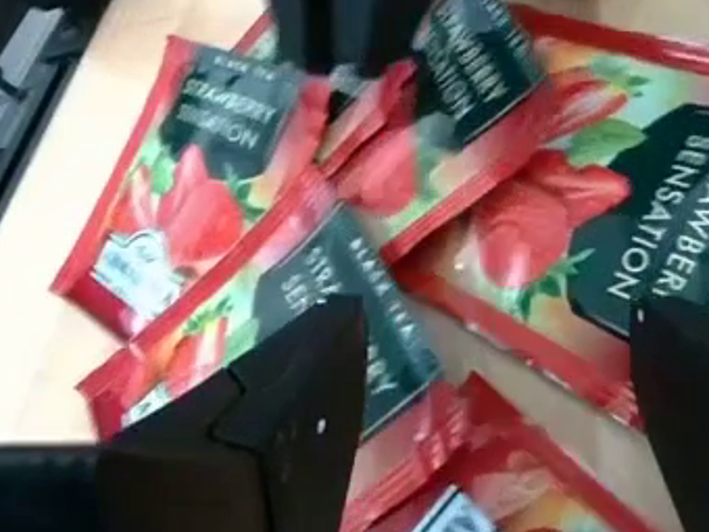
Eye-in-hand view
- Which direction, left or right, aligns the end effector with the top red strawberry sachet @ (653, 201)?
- Right
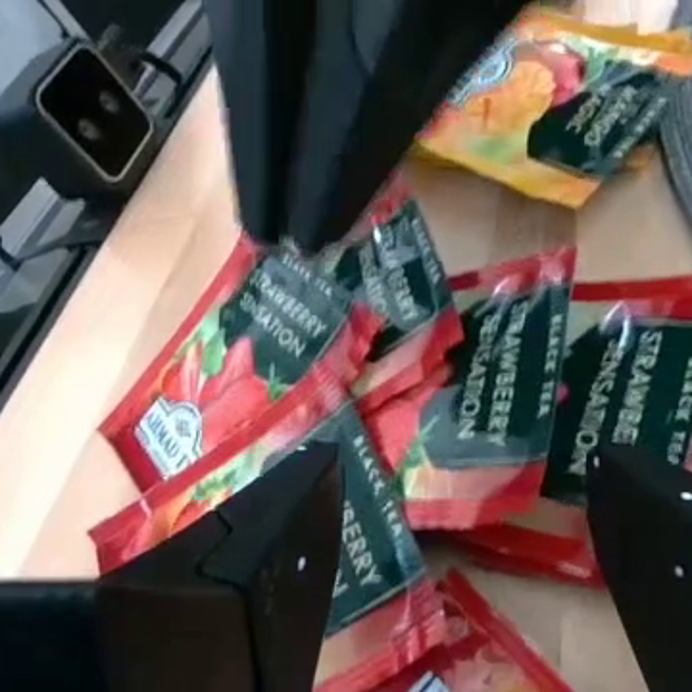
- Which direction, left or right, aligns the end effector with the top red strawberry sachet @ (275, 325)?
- Left
